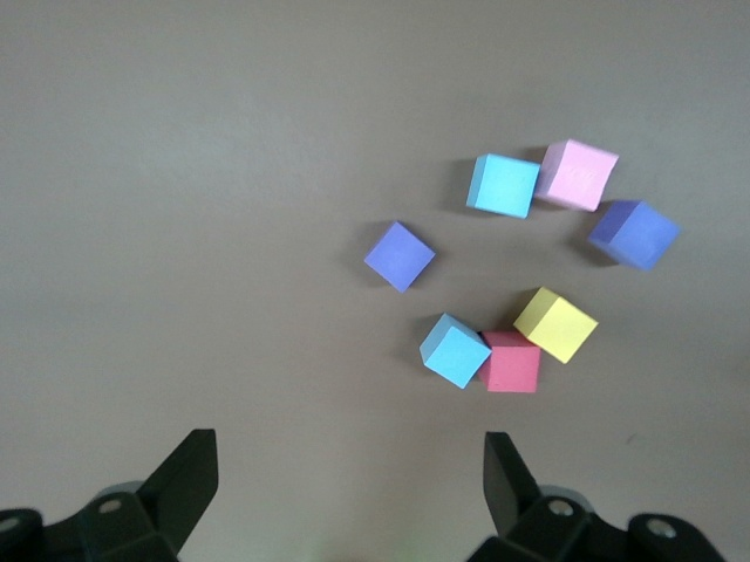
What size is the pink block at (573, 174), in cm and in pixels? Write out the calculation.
Actual size ≈ 7.7 cm
Edges: (541, 164), (605, 185)
Size in the image = √((605 - 541)² + (185 - 164)²) = 67 px
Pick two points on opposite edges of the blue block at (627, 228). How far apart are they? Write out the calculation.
Actual size ≈ 8.0 cm
Edges: (606, 213), (662, 254)
Size in the image = √((662 - 606)² + (254 - 213)²) = 69 px
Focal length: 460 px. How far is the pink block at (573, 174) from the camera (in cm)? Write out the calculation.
Depth = focal length · actual size / size in the image = 460 · 7.7 / 67 = 52.9 cm
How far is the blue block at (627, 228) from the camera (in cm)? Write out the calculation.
Depth = focal length · actual size / size in the image = 460 · 8.0 / 69 = 53.3 cm
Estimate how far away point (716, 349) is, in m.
0.612
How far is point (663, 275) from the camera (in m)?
0.593
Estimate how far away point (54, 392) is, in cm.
62.8
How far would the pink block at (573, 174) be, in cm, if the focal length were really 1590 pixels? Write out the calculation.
Depth = focal length · actual size / size in the image = 1590 · 7.7 / 67 = 182.7 cm
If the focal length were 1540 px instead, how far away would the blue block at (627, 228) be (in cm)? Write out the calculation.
Depth = focal length · actual size / size in the image = 1540 · 8.0 / 69 = 178.6 cm
